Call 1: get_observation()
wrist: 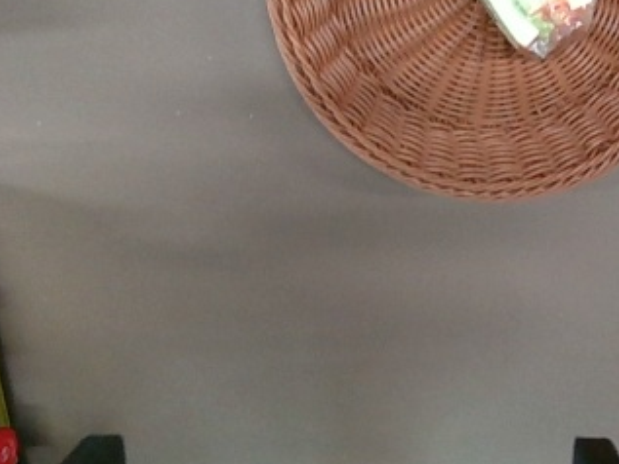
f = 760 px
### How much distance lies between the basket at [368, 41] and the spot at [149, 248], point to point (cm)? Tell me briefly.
My estimate is 24.1 cm.

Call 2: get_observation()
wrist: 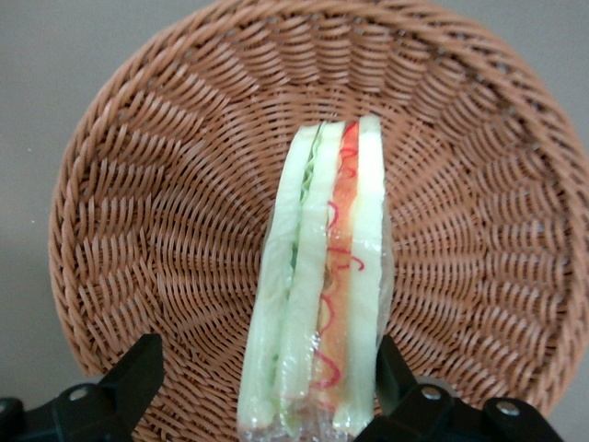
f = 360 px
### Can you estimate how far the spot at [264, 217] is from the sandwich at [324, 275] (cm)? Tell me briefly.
Somewhere around 9.8 cm.

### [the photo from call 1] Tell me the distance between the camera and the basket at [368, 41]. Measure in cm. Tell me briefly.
That's 52.2 cm.

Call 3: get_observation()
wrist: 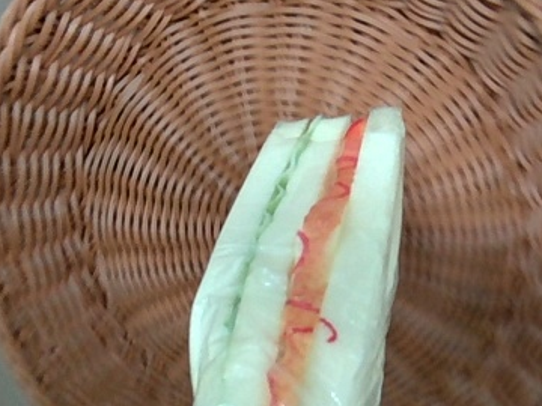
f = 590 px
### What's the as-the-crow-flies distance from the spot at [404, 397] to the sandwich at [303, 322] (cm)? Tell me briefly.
That's roughly 16.4 cm.

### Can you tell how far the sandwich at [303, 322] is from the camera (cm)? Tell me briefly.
Maybe 14.3 cm.

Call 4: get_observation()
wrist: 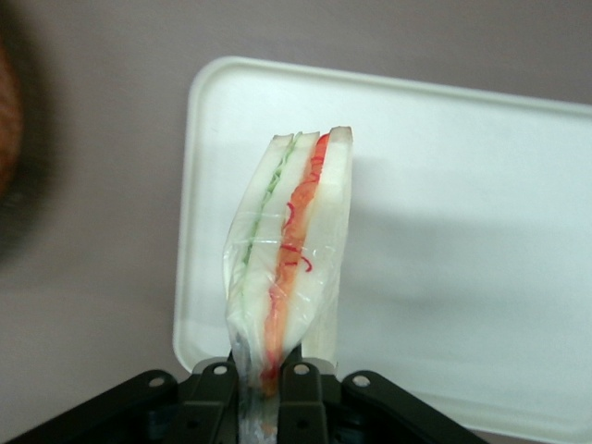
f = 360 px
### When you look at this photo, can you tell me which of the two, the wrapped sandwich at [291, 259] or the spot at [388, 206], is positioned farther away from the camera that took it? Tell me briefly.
Probably the spot at [388, 206].

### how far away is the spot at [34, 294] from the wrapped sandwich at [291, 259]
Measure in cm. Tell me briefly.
The distance is about 30.5 cm.

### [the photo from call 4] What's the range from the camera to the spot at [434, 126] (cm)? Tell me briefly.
About 26.5 cm.

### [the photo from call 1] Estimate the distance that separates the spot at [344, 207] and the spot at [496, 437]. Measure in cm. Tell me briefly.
approx 25.1 cm

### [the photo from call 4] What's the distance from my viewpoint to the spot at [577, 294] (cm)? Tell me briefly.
Close to 28.4 cm.

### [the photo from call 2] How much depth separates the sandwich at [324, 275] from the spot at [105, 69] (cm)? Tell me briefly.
9.2 cm behind.

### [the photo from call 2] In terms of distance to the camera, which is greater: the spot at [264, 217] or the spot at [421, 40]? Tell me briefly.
The spot at [264, 217] is deeper.

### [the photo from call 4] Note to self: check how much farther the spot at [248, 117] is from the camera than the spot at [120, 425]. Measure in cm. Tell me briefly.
Roughly 18.0 cm farther from the camera.

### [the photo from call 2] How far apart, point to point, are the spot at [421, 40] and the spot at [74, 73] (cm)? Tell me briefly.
Just about 21.7 cm.

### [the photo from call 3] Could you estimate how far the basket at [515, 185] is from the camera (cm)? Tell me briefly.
It's 25.8 cm away.

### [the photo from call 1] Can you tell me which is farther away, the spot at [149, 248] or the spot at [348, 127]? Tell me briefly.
I'd go with the spot at [149, 248].

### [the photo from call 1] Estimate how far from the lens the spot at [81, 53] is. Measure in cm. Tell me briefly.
Estimated at 56.4 cm.

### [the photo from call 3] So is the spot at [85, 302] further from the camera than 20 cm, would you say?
Yes

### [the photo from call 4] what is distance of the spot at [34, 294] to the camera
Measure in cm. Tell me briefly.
It's 32.5 cm away.

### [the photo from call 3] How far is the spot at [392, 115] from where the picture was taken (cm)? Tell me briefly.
Looks like 19.4 cm.

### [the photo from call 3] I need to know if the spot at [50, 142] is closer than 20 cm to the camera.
No

